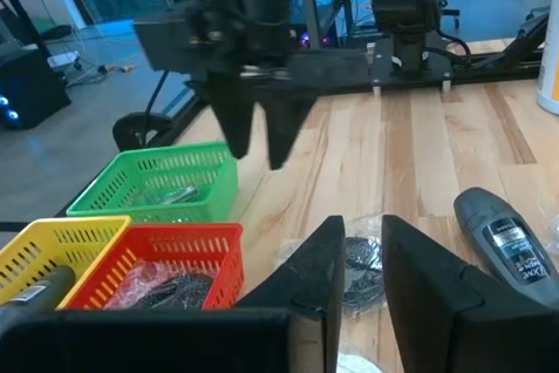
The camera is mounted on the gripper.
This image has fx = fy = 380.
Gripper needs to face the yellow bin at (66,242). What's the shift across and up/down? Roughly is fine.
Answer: 27 cm to the left and 14 cm down should do it.
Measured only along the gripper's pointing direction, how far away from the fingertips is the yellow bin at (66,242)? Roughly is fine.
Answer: That'd be 22 cm.
